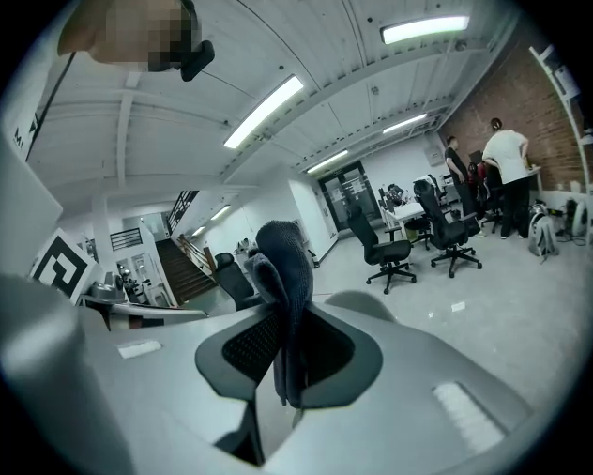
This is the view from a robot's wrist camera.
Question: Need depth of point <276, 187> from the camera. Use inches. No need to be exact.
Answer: About 144in.

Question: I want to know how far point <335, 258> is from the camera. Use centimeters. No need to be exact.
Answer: I'd say 355cm.

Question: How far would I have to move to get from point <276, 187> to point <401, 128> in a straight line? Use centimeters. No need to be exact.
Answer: Approximately 400cm.

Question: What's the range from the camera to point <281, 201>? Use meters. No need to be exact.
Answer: Roughly 3.68m.

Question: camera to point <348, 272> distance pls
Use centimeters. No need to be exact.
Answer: Looks like 248cm.

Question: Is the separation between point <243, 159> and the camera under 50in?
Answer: No.

